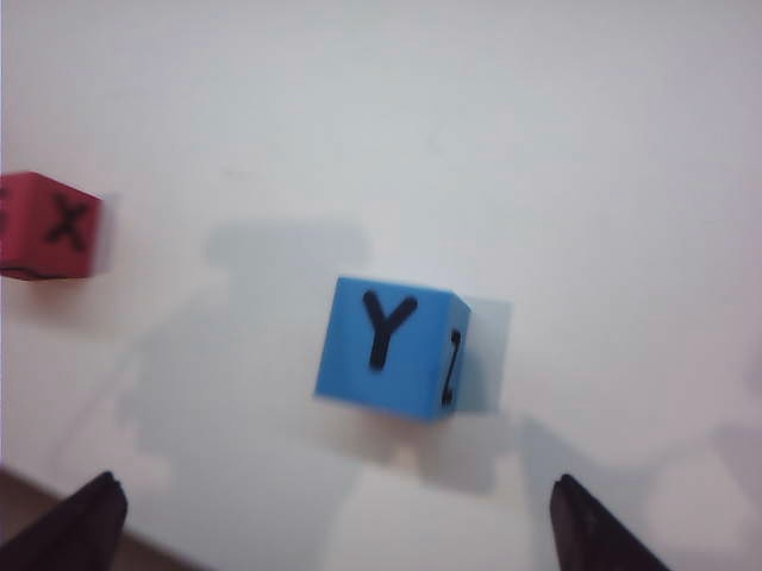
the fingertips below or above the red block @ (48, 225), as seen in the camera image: below
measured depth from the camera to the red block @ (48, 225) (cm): 30.8
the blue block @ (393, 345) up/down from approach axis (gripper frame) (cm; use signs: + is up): -5.2
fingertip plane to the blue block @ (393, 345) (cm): 10.9
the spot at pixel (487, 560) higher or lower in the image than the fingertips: lower
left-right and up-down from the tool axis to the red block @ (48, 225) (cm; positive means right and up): -18.8, -5.1
